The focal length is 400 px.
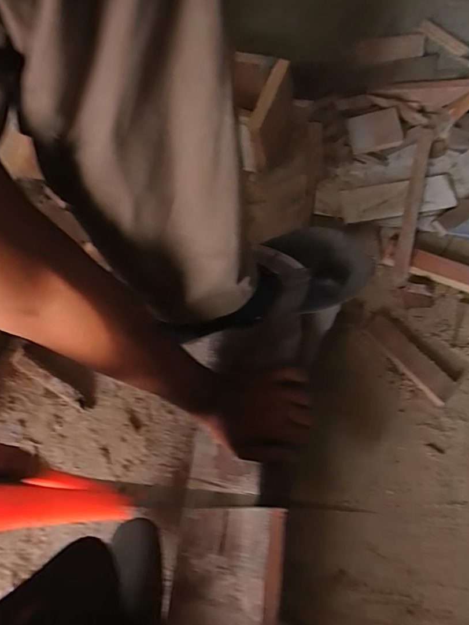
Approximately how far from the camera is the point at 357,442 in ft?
1.836

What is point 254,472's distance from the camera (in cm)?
45.6

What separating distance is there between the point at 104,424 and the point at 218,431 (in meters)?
0.214

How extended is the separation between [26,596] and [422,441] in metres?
0.501

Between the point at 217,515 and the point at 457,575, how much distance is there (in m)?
0.332

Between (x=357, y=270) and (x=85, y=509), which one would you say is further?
(x=357, y=270)

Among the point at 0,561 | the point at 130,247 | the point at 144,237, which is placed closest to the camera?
the point at 144,237

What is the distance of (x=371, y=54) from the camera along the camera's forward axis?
65.9cm

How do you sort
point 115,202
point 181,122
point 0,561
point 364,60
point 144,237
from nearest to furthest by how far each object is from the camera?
1. point 181,122
2. point 115,202
3. point 144,237
4. point 0,561
5. point 364,60

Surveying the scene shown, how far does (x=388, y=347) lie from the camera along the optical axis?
1.920 ft

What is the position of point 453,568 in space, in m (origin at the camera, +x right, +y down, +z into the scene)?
(0.283, 0.331, 0.519)

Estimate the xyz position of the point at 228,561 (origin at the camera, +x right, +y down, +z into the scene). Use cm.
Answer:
(-0.7, 26.7, 43.3)

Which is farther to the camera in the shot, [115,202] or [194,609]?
[194,609]

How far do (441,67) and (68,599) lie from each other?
2.914 feet

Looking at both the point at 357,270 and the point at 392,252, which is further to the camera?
the point at 392,252

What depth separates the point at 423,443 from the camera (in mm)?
560

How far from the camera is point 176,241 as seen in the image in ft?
1.051

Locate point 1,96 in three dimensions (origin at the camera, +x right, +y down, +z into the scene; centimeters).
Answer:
(-10.3, -9.5, 17.5)

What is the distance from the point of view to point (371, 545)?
0.524 m

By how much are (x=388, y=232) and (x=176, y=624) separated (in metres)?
0.591

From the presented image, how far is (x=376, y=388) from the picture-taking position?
57.7 centimetres

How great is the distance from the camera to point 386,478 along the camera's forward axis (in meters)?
0.549

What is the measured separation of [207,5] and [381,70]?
624mm
